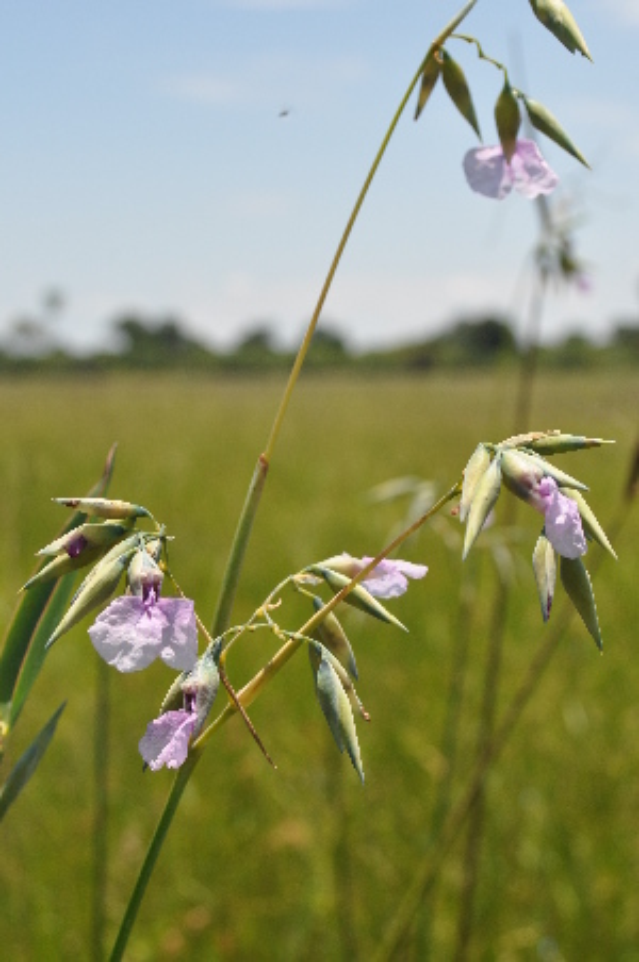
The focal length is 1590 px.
range the point at [101, 569] to the purple flower at [186, 718]:
2.5 centimeters
range the purple streaked petal at [390, 577] to the drooping flower cluster at [544, 499]:
3.3 centimeters
range the green seed pod at [337, 714] to the flower bud at [482, 503]:
3.9 centimeters
range the point at [128, 618] to the point at [105, 545]:
1.8 centimeters
depth at the purple streaked petal at [390, 577]:
25.0 centimeters
the purple flower at [186, 718] camera range:
22.9 centimeters
the point at [101, 569] z-depth:
23.3 centimeters
